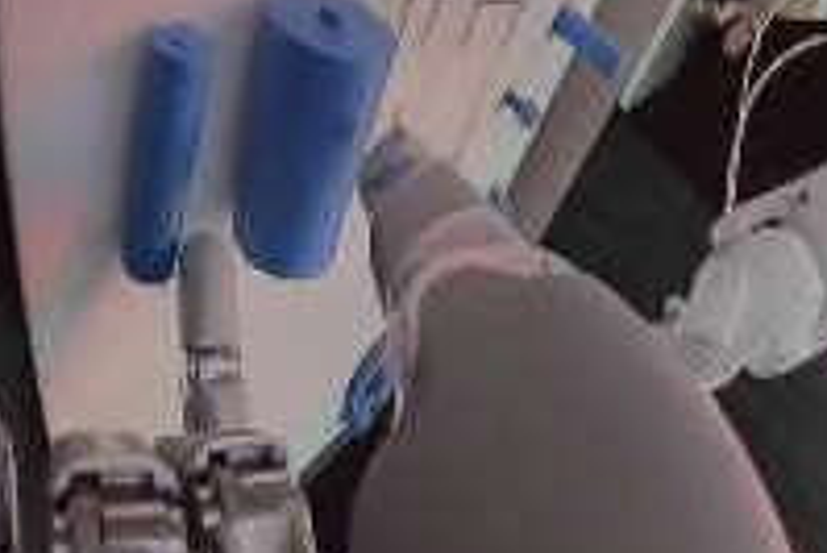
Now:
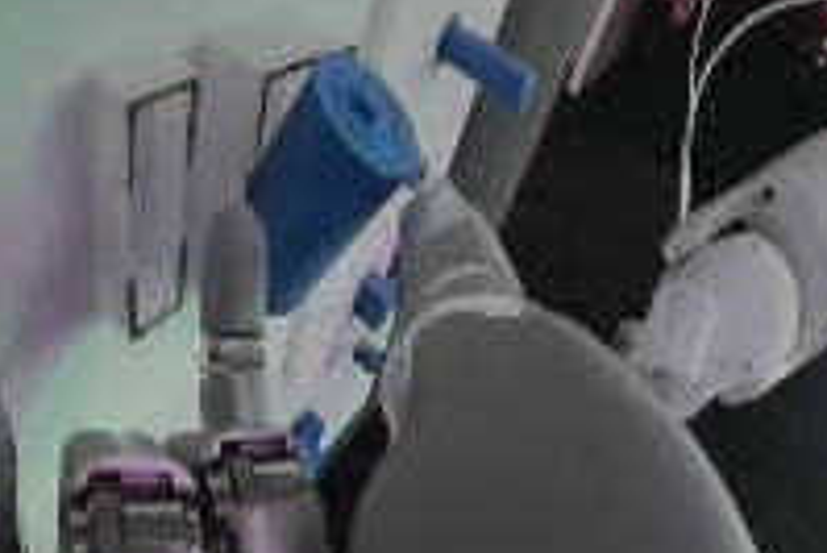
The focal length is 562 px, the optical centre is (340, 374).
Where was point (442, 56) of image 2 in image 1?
[555, 29]
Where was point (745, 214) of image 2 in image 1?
[781, 213]
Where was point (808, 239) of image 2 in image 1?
out of view
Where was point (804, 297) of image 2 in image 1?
out of view
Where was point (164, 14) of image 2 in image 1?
out of view
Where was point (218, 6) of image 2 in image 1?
out of view
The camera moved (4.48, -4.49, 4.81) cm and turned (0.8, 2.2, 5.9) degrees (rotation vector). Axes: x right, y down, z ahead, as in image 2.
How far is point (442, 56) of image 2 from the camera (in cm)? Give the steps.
Match in image 1: (555, 29)
Lens distortion: too large to triangulate
Depth ≈ 22.9 cm
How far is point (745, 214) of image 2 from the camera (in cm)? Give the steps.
Match in image 1: (781, 213)
Lens distortion: too large to triangulate
Depth ≈ 30.9 cm
